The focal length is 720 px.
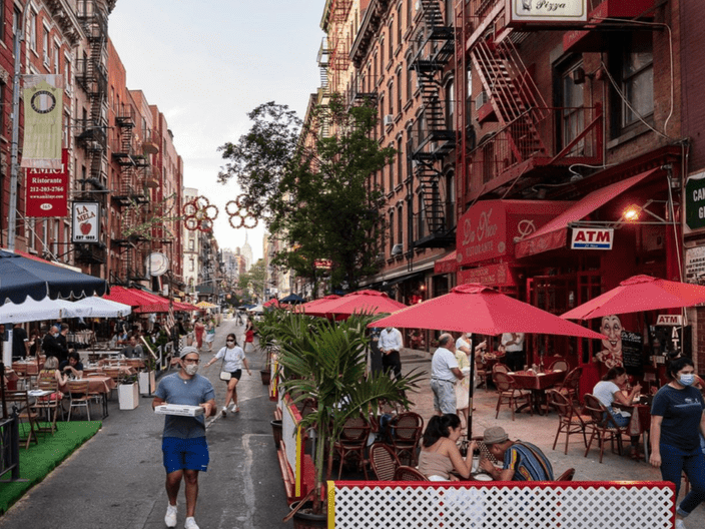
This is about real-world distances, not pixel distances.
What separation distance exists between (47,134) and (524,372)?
13.8m

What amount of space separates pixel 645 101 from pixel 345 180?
17.5 metres

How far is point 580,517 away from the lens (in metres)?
5.97

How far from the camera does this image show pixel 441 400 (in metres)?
13.4

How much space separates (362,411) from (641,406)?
5.48 metres

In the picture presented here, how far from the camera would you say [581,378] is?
16170mm

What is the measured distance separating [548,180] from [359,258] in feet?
64.6

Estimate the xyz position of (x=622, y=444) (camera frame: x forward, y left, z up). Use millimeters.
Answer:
(12412, -4444, -2986)

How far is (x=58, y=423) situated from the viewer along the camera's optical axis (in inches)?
582

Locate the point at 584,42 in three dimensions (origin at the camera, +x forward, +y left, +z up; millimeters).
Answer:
(14873, -4571, 4410)

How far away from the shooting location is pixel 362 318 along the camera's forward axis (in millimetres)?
7782

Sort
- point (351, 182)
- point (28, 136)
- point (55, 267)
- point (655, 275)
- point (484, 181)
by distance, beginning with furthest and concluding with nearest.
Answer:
point (351, 182) > point (484, 181) > point (28, 136) > point (655, 275) > point (55, 267)

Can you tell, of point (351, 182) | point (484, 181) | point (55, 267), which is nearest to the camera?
point (55, 267)

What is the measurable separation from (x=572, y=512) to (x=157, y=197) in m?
62.5

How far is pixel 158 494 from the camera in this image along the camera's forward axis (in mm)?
9140

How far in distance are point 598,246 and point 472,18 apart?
40.3 ft

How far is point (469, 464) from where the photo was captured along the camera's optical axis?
7.19 metres

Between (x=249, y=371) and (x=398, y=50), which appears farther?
(x=398, y=50)

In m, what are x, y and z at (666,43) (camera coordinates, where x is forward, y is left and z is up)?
(13.13, -5.42, 3.84)

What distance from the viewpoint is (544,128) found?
60.8ft

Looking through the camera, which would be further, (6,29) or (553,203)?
(6,29)

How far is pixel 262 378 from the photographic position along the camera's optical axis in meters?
23.4
